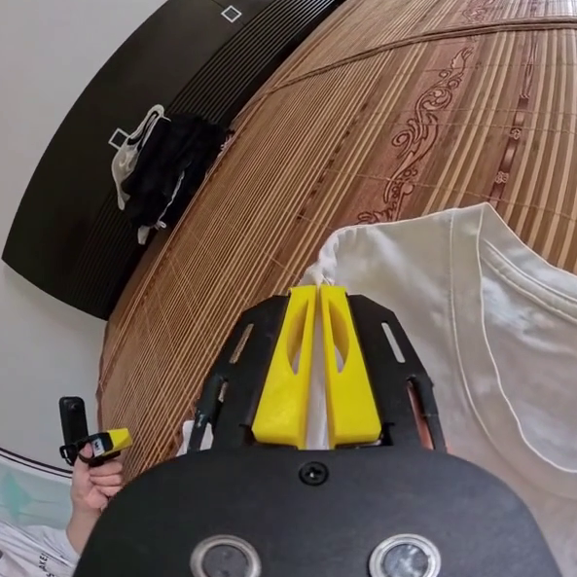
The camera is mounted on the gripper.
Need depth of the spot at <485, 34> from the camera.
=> 7.2 in
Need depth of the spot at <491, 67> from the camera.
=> 6.8 in
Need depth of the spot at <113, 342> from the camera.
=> 34.6 in
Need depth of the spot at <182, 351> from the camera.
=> 17.5 in
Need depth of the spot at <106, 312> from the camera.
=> 49.8 in
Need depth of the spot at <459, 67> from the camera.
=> 8.1 in
